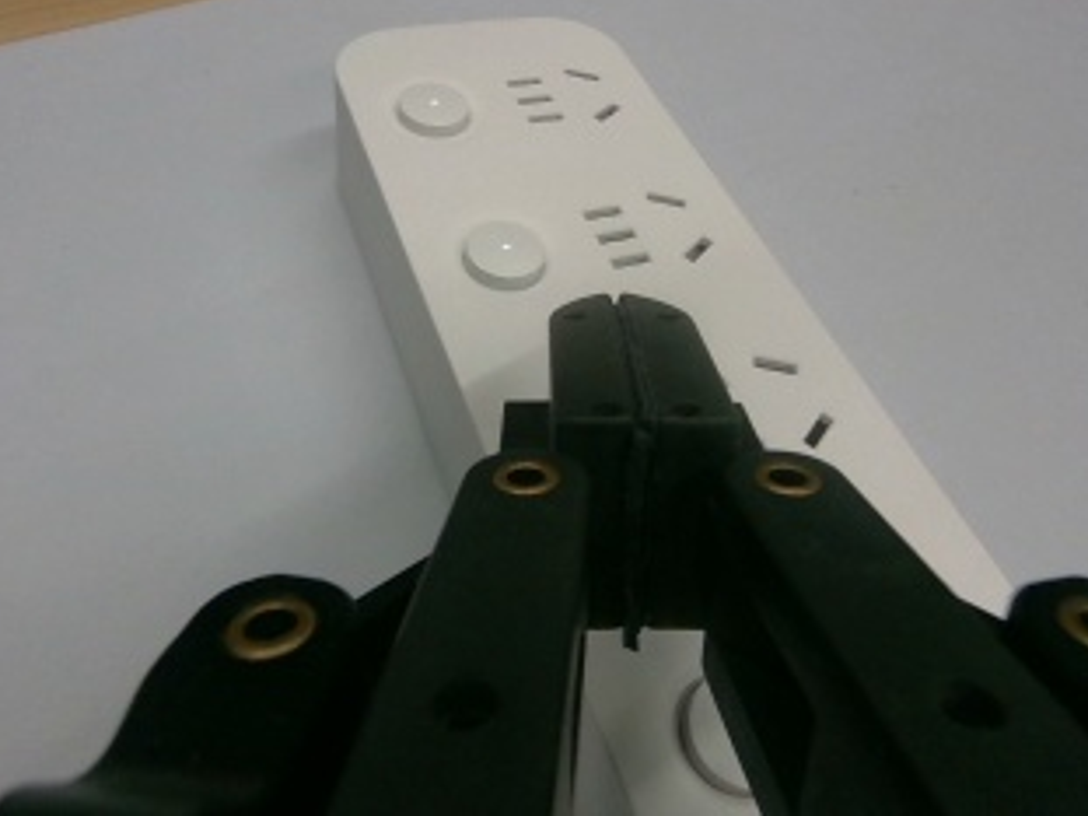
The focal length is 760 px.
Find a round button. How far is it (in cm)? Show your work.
Location: (505, 253)
Endpoints: (463, 255), (544, 255)
Apparent size = 544 - 463 = 81 px
True size ≈ 1.4 cm
Distance = focal length × true size / apparent size = 760 × 1.4 / 81 = 13.1 cm
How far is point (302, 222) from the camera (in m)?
0.178
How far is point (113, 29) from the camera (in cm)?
20.6
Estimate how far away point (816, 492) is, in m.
0.074
